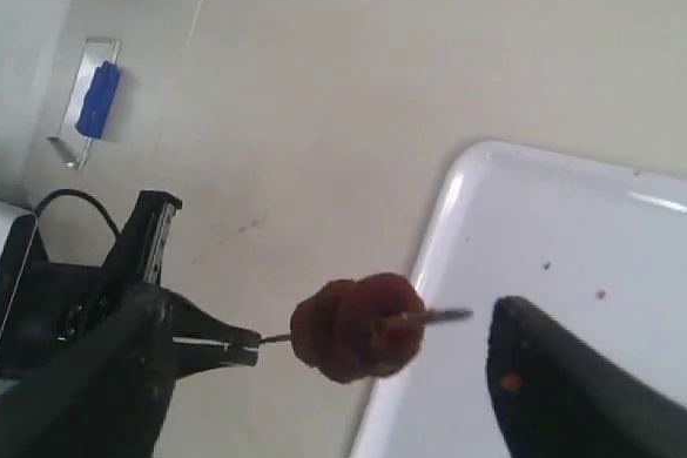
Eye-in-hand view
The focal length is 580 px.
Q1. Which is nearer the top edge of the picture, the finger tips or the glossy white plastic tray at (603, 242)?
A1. the glossy white plastic tray at (603, 242)

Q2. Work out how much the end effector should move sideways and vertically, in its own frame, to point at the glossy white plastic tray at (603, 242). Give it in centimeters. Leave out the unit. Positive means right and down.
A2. [14.0, 6.3]

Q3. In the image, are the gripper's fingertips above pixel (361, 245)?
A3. no

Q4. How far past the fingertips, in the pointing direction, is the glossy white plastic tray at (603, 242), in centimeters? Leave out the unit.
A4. 16.1

